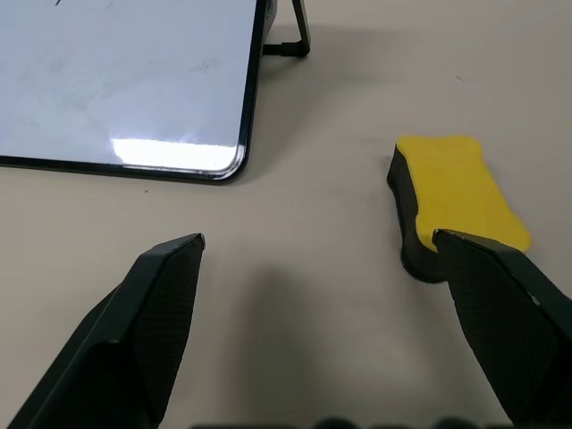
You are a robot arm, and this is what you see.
How far does the point at 265,182 lie from the point of view of this shot?
Answer:
roughly 16.5 cm
Is the point at 233,369 or the point at 25,129 the nearer one?
Answer:
the point at 233,369
Please verify whether the lens is less than 30 cm from the point at 264,201.
Answer:
yes
The point at 258,239 is how far from the camera?
Answer:
roughly 14.1 cm
